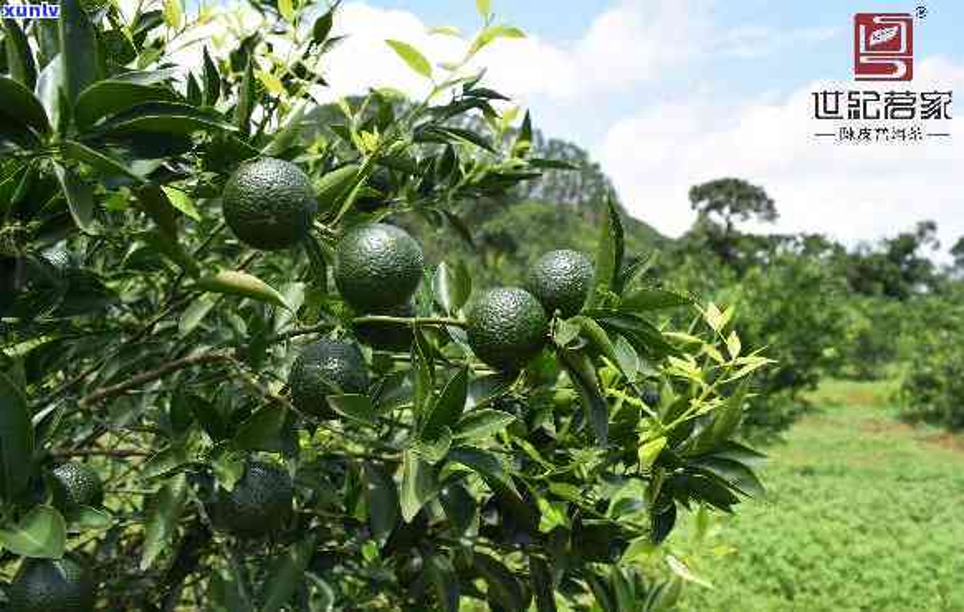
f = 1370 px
does the green citrus fruit at (268, 204) sit further than 2000 millimeters away from the lens No.
Estimate the distance between the camera and the tree branch at (151, 376). Around 924 millimeters.
What's the range from the camera to the spot at (9, 477)? Around 798 millimeters.
Is distance camera to the spot at (457, 290) smaller than 600 millimeters? No.
How far does the camera sit from the green leaf at (162, 119)? Around 752 millimeters.
What's the z-distance of the spot at (678, 463) from the camera? Around 936 millimeters.
Next, the distance between the green leaf at (162, 119) and the green citrus fruit at (268, 204). Around 82 millimeters.
